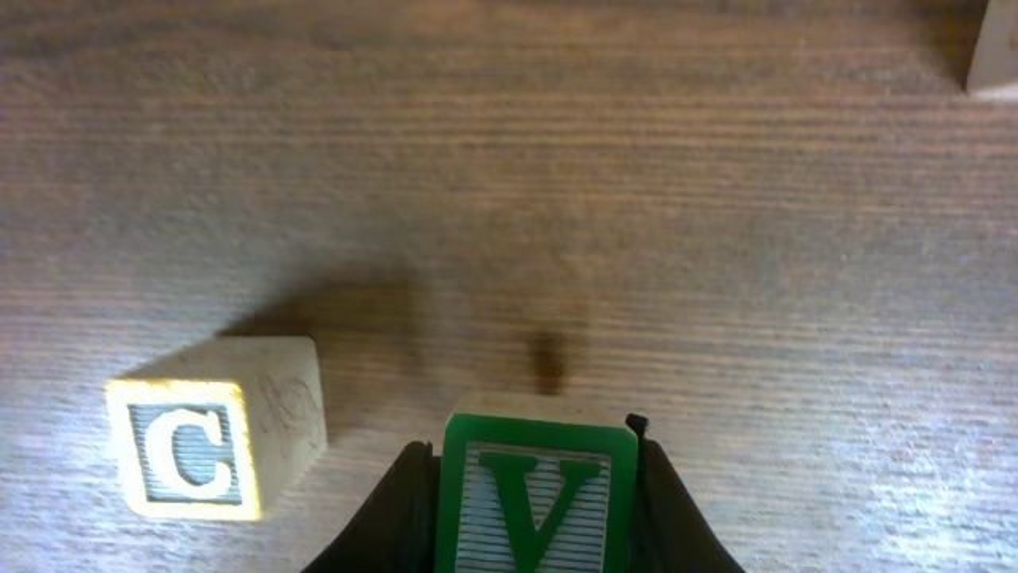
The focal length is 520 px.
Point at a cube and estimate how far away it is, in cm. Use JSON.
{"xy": [217, 416], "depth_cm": 9.9}
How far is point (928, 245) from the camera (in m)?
0.106
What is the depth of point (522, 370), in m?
0.121
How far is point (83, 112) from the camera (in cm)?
12.3
